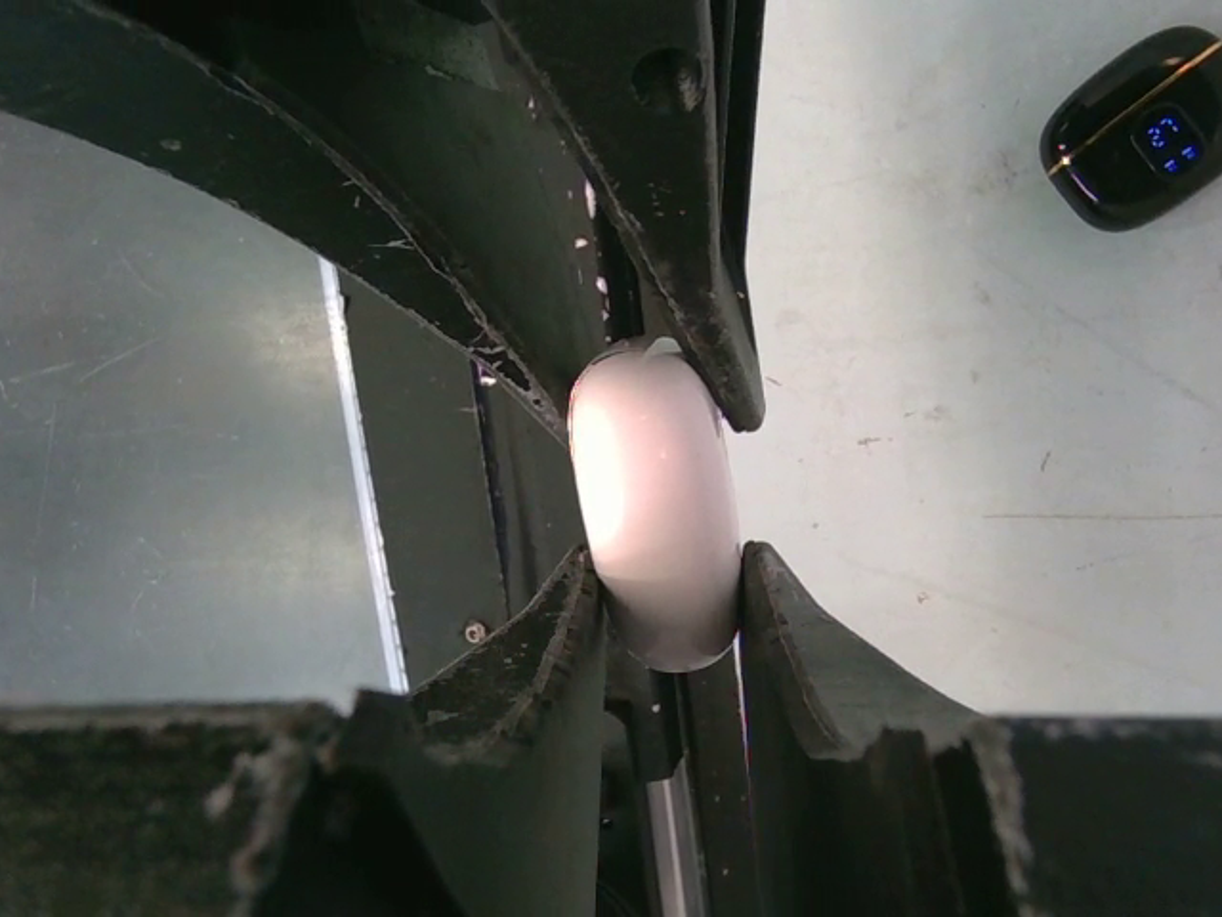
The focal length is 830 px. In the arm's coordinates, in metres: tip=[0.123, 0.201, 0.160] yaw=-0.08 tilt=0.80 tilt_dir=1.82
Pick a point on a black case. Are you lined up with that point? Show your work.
Black case: pixel (1152, 127)
Spot straight below the gripper: (818, 452)
Gap right in the picture ~ 0.097 m
Gap up in the picture ~ 0.097 m
Picture right, in the arm's axes = (cos(yaw), sin(yaw)) = (cos(-0.08), sin(-0.08)) = (0.997, -0.080)
Picture up, in the arm's axes = (-sin(yaw), cos(yaw)) = (0.080, 0.997)
Move = gap right * picture right + gap up * picture up = 0.097 * (0.997, -0.080) + 0.097 * (0.080, 0.997) = (0.104, 0.089) m
Target = tip + move = (0.123, 0.201) + (0.104, 0.089) = (0.227, 0.290) m
Distance to move = sqrt(0.104**2 + 0.089**2) = 0.137 m
Lined up (within 0.02 m)? 0.137 >= 0.02, so no
